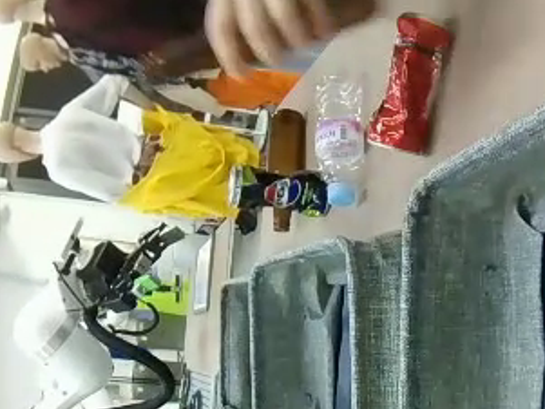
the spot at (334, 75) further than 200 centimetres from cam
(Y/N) N.
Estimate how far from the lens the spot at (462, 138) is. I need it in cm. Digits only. 53.0
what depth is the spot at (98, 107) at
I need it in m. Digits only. 2.804
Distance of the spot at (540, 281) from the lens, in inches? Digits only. 15.3
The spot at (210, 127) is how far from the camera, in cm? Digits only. 290.8
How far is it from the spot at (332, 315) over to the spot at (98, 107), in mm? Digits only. 2304
